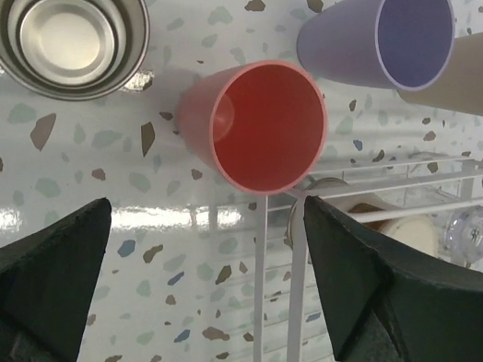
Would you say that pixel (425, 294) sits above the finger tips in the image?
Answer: No.
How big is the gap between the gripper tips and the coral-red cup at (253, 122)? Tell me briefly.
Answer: It measures 0.142m.
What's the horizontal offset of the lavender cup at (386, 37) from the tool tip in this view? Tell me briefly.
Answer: 0.140m to the right, more or less.
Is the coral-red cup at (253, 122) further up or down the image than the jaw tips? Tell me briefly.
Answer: In the image, the coral-red cup at (253, 122) appears further up.
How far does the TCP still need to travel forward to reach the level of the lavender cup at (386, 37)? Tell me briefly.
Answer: Around 0.181m to go.
